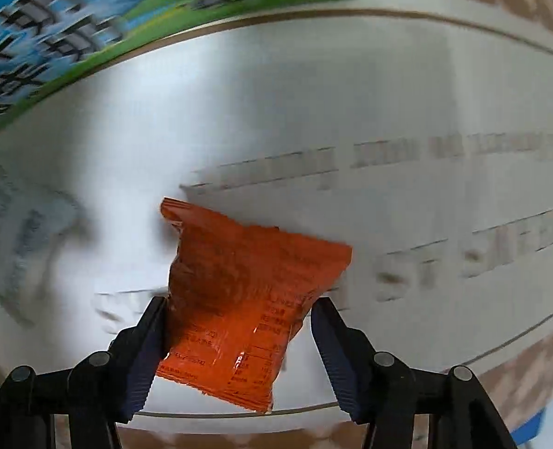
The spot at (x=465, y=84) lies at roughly 14 cm from the camera.
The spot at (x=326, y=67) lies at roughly 14 cm from the camera.
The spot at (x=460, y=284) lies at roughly 16 cm from the camera.
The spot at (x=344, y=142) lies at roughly 14 cm from the camera.
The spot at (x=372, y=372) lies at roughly 7 cm from the camera.
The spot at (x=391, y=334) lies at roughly 16 cm from the camera.
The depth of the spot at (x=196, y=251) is 10 cm.
